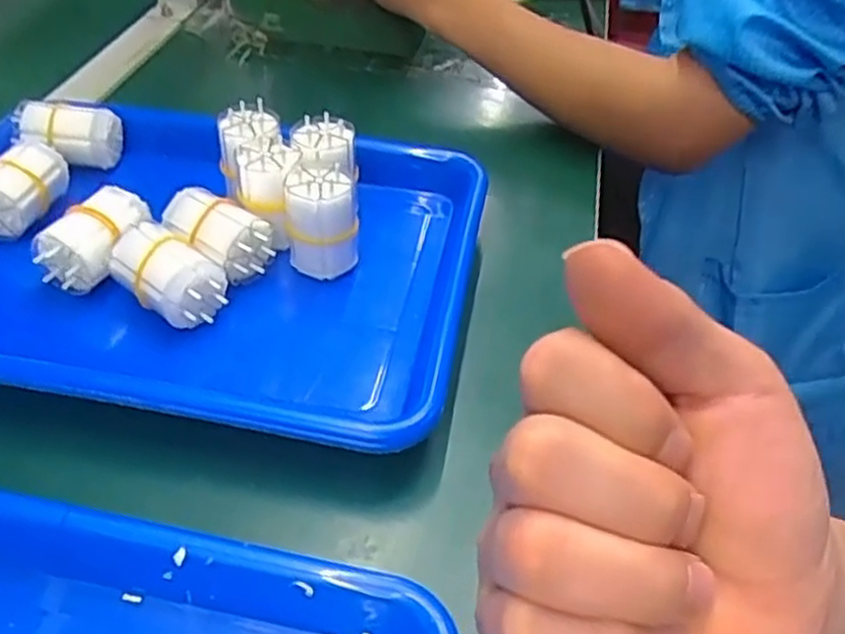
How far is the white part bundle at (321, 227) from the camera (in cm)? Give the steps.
Edge pixels: (317, 161), (325, 280)
Actual size ≈ 6.9 cm
Size in pixels = √((325 − 317)² + (280 − 161)²) = 119 px
Focal length ≈ 760 px
Depth = focal length × actual size / size in pixels = 760 × 6.9 / 119 = 44.1 cm
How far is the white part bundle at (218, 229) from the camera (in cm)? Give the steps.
Edge pixels: (174, 195), (264, 272)
Actual size ≈ 6.8 cm
Size in pixels = √((264 − 174)² + (272 − 195)²) = 118 px
Depth = focal length × actual size / size in pixels = 760 × 6.8 / 118 = 43.8 cm
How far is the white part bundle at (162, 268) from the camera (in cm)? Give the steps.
Edge pixels: (117, 240), (217, 312)
Actual size ≈ 6.6 cm
Size in pixels = √((217 − 117)² + (312 − 240)²) = 123 px
Depth = focal length × actual size / size in pixels = 760 × 6.6 / 123 = 40.8 cm
